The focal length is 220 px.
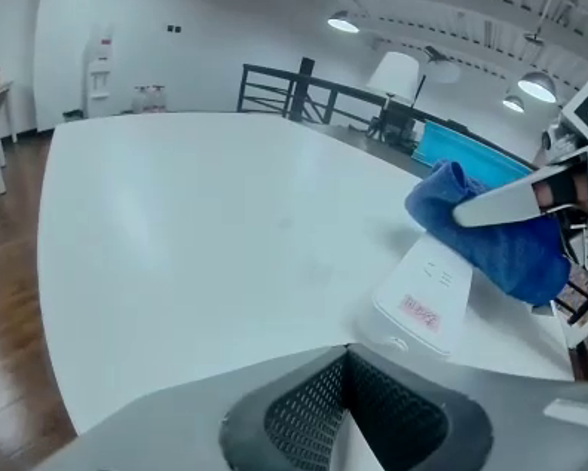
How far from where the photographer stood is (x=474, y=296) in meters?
0.159

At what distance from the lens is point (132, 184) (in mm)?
202

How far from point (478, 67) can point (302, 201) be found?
5.201 metres

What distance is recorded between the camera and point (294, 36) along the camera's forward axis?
3.319 meters

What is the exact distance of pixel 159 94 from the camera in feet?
9.048

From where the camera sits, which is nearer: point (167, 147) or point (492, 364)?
point (492, 364)

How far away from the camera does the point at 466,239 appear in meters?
0.157

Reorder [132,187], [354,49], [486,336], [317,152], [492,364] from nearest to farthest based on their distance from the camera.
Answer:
[492,364], [486,336], [132,187], [317,152], [354,49]

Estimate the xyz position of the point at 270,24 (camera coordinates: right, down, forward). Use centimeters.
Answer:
(-56.5, -356.0, 298.6)

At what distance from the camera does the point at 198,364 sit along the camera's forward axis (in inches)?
3.76

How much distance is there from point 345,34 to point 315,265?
568.9 cm

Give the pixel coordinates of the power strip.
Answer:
(426, 296)

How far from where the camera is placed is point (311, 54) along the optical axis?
3.701 m

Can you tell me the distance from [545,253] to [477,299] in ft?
0.239

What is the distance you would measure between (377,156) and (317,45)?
471.3 cm

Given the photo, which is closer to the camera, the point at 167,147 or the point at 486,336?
the point at 486,336

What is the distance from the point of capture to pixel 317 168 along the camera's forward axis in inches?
13.54

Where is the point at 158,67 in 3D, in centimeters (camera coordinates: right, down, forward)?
(-202.3, -229.1, 256.0)
